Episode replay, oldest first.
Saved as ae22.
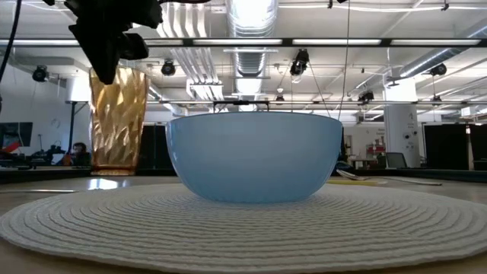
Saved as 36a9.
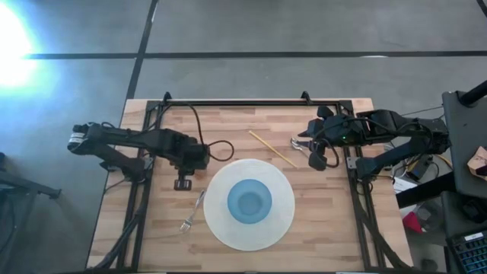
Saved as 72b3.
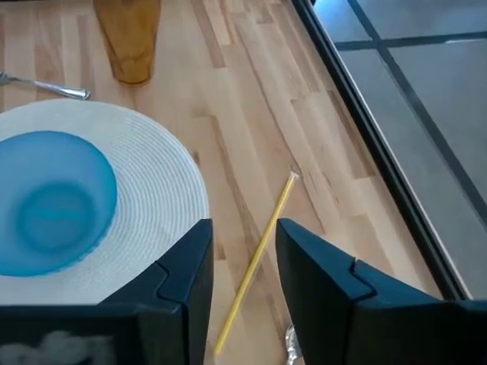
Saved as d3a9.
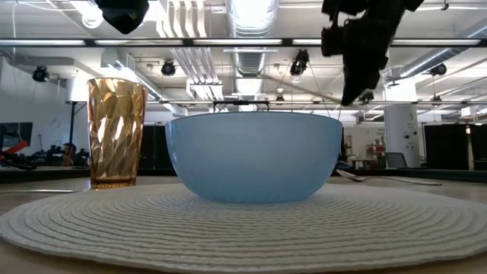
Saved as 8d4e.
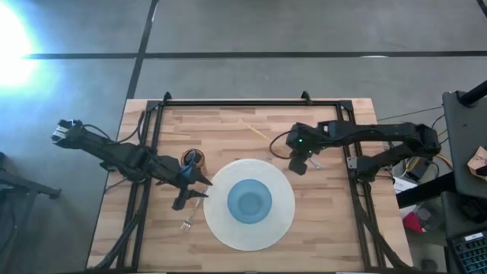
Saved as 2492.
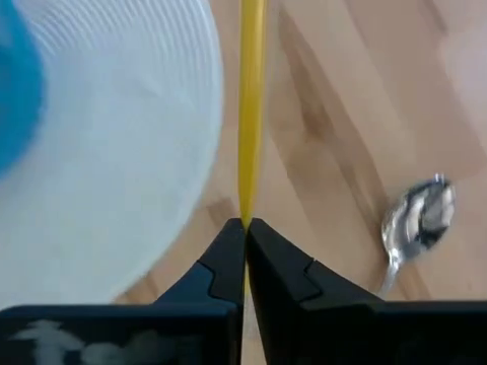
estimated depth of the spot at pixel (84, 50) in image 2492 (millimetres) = 246
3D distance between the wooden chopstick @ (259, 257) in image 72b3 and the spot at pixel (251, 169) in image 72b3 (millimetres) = 132
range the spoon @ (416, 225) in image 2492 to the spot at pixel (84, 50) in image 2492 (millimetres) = 275
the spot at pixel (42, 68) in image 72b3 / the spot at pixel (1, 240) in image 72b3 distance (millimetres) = 285
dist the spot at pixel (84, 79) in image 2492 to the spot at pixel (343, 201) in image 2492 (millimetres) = 216
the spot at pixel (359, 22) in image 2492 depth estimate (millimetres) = 247
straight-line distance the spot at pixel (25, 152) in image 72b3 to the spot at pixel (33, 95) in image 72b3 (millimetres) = 139
